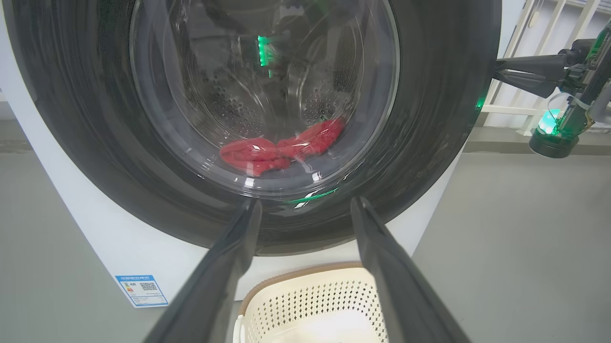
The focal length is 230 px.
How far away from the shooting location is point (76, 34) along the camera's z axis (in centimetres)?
19.4

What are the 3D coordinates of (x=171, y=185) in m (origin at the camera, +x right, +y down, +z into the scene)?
(-0.169, 0.025, 0.291)

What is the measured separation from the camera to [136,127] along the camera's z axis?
0.263 m

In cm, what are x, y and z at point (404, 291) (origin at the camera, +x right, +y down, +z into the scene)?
(2.6, 3.4, 6.2)

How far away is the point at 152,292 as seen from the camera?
42.8 cm

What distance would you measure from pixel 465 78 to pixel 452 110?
0.034m

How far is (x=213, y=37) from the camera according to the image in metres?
0.277

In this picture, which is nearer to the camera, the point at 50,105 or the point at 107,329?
the point at 50,105

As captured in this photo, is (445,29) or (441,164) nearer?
(445,29)

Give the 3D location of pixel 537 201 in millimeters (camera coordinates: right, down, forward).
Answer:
(885, 137, 853)

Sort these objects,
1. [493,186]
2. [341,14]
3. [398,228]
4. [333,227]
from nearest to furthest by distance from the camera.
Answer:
1. [341,14]
2. [333,227]
3. [398,228]
4. [493,186]

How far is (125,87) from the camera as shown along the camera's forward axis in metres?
0.244

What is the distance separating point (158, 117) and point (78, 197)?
16.3cm

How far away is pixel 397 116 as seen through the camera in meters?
0.272

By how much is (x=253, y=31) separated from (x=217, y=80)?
0.267 feet

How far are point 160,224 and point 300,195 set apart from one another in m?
0.192

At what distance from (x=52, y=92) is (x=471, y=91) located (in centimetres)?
41.3

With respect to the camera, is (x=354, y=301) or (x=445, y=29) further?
(x=354, y=301)

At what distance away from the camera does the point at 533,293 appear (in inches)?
21.27

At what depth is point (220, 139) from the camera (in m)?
0.354

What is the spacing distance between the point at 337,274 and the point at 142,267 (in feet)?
1.128

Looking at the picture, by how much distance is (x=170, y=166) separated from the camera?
294 millimetres

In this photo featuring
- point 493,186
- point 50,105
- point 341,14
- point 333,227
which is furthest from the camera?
point 493,186
